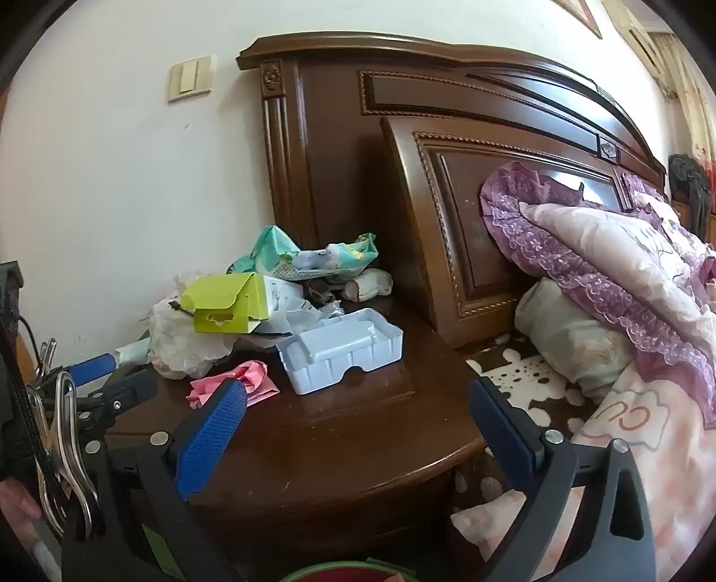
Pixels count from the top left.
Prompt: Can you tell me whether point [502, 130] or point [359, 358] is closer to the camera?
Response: point [359, 358]

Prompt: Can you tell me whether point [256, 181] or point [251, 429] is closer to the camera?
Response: point [251, 429]

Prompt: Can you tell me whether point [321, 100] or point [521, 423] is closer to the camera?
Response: point [521, 423]

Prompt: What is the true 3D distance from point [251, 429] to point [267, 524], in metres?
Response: 0.084

